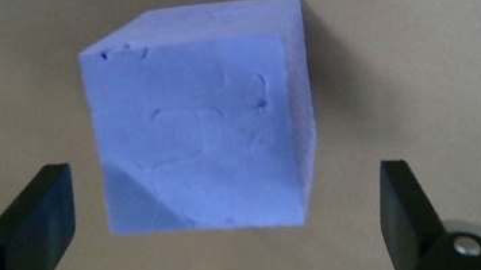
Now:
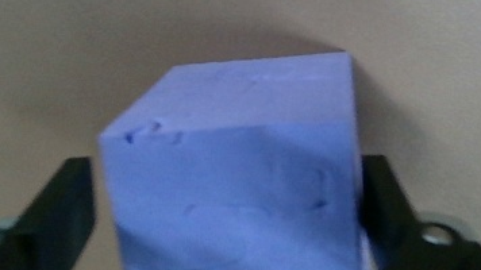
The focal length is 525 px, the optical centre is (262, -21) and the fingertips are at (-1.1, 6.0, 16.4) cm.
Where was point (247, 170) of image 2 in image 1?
[202, 78]
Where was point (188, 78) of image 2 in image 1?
[158, 17]
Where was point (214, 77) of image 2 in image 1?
[180, 15]
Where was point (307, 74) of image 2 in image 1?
[259, 9]
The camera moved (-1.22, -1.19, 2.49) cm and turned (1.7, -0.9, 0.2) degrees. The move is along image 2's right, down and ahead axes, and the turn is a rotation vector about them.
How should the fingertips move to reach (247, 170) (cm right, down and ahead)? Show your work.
Match in image 1: (202, 78)
Lens distortion: small
Without the rotation = (202, 78) rotated by (-1.7, 0.9, -0.2) degrees = (210, 94)
Disparity in y = 94 - 170 = -76 px
Pixels from centre = 94 - (-21) = 115 px
Depth = (focal length × move down - pixels from centre × move ahead) / disparity = (525 × (-1.19) - 115 × 2.49) / (-76) = (-624.75 - 286.35) / (-76) = -911.1 / (-76) = 12.0 cm
Right of the camera = (x - centre x) × depth / focal length = (247 - 262) × 12.0 / 525 = -0.3 cm
Down from the camera = (y - centre y) × depth / focal length = (170 - (-21)) × 12.0 / 525 = 4.4 cm
From the fingertips = (right, down, depth) - fingertips = (-0.3, 4.4, 12.0) - (-1.1, 6.0, 16.4) = (0.8, -1.6, -4.4) cm
Would the fingertips close on that exact spot? no
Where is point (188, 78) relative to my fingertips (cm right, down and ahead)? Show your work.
Match in image 1: (158, 17)
Lens distortion: small
Without the rotation = (158, 17) rotated by (-1.7, 0.9, -0.2) degrees = (166, 33)
Disparity in y = 33 - 78 = -45 px
Pixels from centre = 33 - (-21) = 54 px
Depth = (focal length × move down - pixels from centre × move ahead) / disparity = (525 × (-1.19) - 54 × 2.49) / (-45) = (-624.75 - 134.46) / (-45) = -759.21 / (-45) = 16.9 cm
Right of the camera = (x - centre x) × depth / focal length = (188 - 262) × 16.9 / 525 = -2.4 cm
Down from the camera = (y - centre y) × depth / focal length = (78 - (-21)) × 16.9 / 525 = 3.2 cm
From the fingertips = (right, down, depth) - fingertips = (-2.4, 3.2, 16.9) - (-1.1, 6.0, 16.4) = (-1.3, -2.8, 0.5) cm
Would the fingertips close on that exact spot? no
